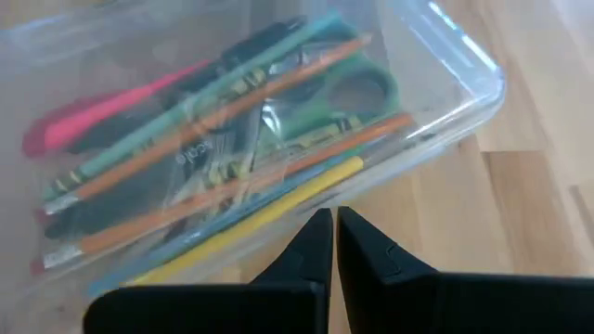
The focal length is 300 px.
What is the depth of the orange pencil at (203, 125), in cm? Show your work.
True span ≈ 18.3 cm
Edge pixels: (45, 212), (368, 35)
Span in the image = √((368 - 45)² + (212 - 35)²) = 368 px
Distance = focal length · true span / span in the image = 300 · 18.3 / 368 = 14.9 cm
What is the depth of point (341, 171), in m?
0.137
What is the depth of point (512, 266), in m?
0.140
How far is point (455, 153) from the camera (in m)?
0.164
